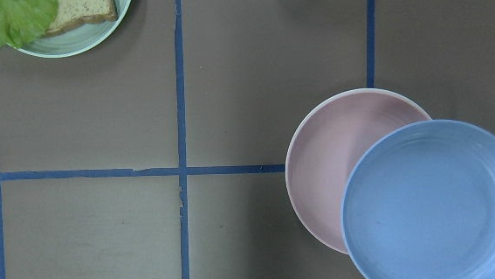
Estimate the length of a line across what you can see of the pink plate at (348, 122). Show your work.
True size: about 19.0 cm
Edges: (302, 222), (384, 90)
Size in the image = sqrt((384 - 302)^2 + (222 - 90)^2) = 155 px
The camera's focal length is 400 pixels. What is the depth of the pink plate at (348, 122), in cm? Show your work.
Distance from the camera = focal length * true size / size in the image = 400 * 19.0 / 155 = 49.0 cm
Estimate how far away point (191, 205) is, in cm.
53.0
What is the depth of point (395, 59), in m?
0.517
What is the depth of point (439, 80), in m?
0.518
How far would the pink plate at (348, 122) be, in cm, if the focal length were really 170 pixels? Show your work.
Distance from the camera = focal length * true size / size in the image = 170 * 19.0 / 155 = 20.8 cm
